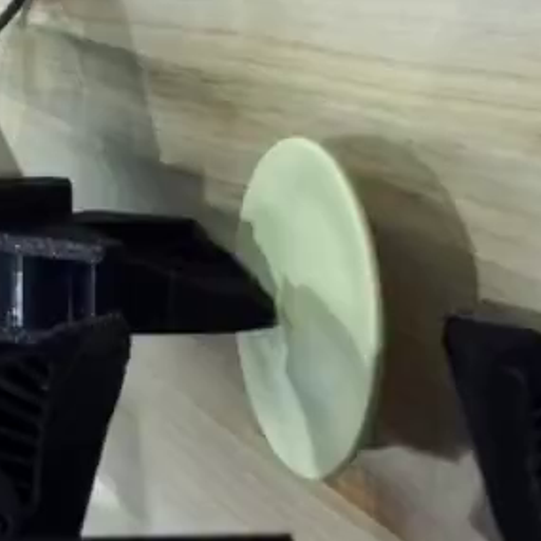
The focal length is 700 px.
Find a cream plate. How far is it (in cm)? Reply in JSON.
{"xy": [304, 245], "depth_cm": 23.5}
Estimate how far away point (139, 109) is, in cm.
33.3
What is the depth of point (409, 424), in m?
0.240
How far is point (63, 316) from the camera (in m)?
0.234
